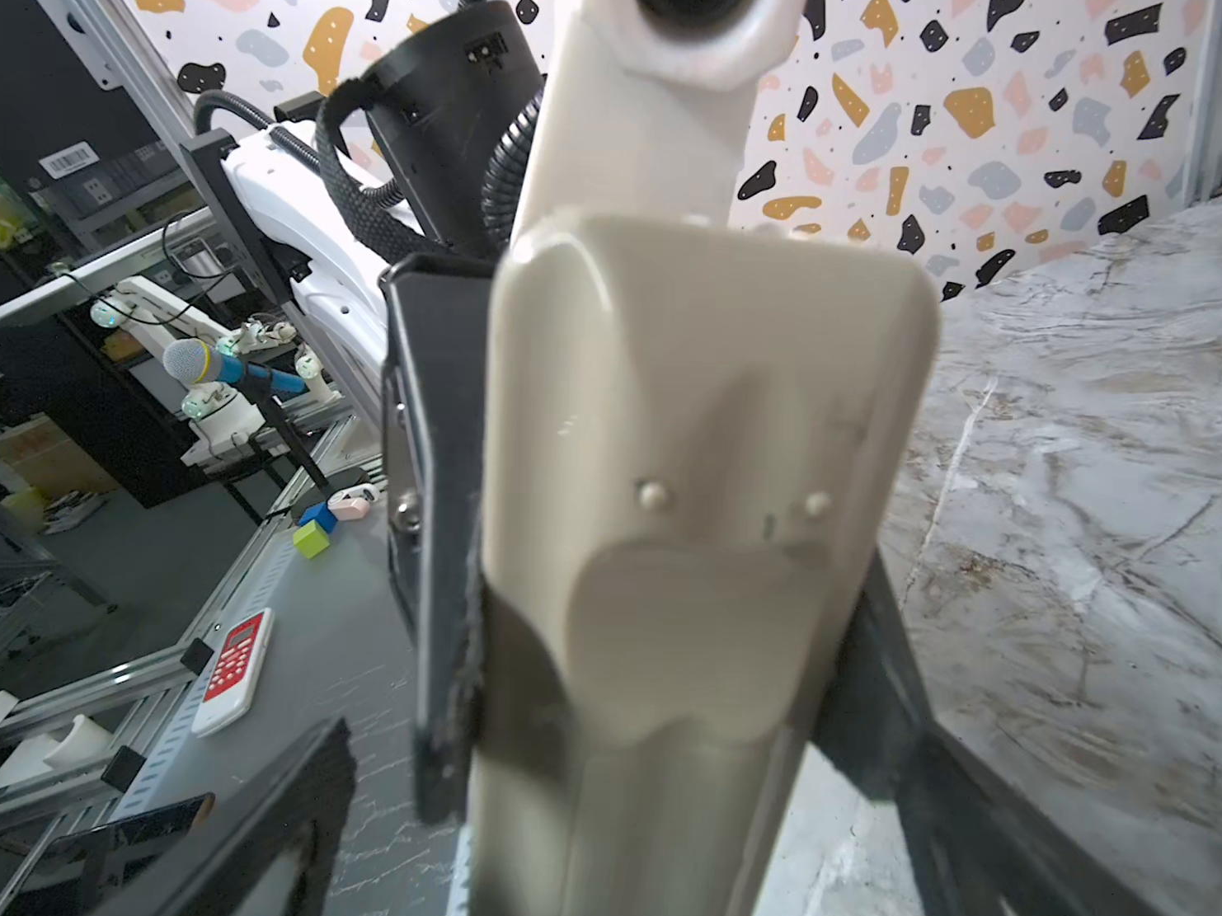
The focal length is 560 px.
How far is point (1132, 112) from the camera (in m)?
0.610
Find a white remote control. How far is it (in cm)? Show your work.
Position in the image: (232, 683)
Edge pixels: (214, 731), (260, 611)
Size in pixels = √((260 - 214)² + (731 - 611)²) = 129 px
Physical size ≈ 12.5 cm
Depth = focal length · physical size / size in pixels = 560 · 12.5 / 129 = 54.3 cm
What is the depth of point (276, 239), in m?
0.392
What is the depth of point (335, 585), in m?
0.647
